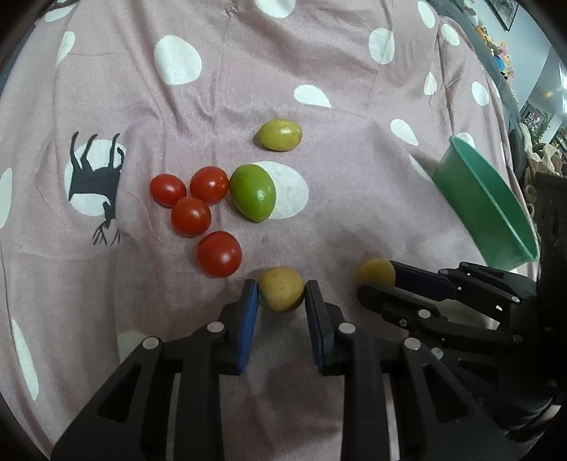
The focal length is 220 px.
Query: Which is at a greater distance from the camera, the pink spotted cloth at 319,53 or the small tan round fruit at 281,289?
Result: The pink spotted cloth.
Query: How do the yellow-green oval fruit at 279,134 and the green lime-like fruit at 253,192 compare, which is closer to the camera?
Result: The green lime-like fruit.
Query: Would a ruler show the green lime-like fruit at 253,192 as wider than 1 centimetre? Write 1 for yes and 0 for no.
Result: 1
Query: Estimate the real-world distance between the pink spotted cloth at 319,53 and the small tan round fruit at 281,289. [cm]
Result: 31.5 centimetres.
